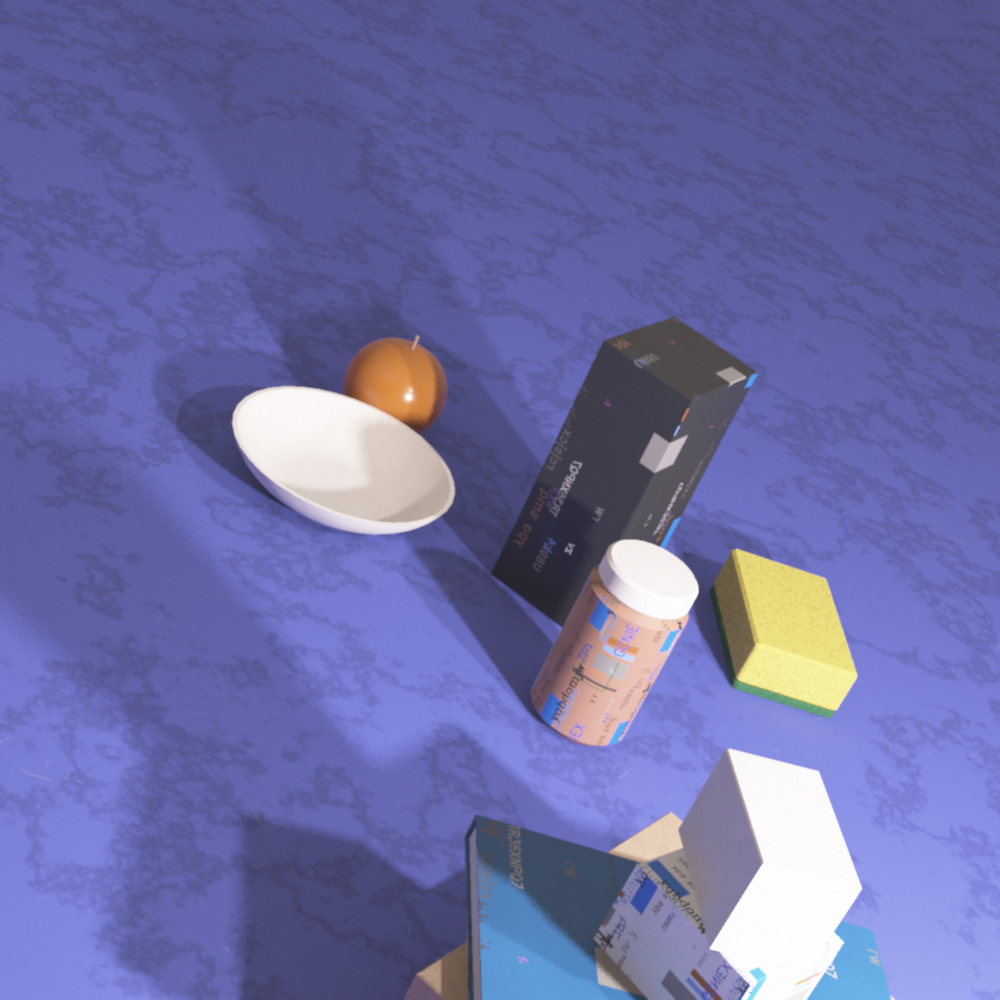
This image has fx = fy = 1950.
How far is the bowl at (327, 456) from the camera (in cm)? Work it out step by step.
Actual size: about 14.5 cm
Edges: (233, 417), (448, 507)
Apparent size = sqrt((448 - 233)^2 + (507 - 417)^2) = 233 px
Depth = focal length * actual size / apparent size = 1950 * 14.5 / 233 = 121.4 cm
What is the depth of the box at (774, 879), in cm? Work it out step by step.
Actual size: about 9.1 cm
Edges: (740, 752), (799, 968)
Apparent size = sqrt((799 - 740)^2 + (968 - 752)^2) = 224 px
Depth = focal length * actual size / apparent size = 1950 * 9.1 / 224 = 79.2 cm
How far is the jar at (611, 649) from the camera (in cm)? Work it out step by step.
Actual size: about 12.1 cm
Edges: (565, 738), (663, 549)
Apparent size = sqrt((663 - 565)^2 + (738 - 549)^2) = 213 px
Depth = focal length * actual size / apparent size = 1950 * 12.1 / 213 = 110.8 cm
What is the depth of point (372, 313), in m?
1.48
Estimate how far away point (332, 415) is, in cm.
127.9
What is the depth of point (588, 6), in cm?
243.4
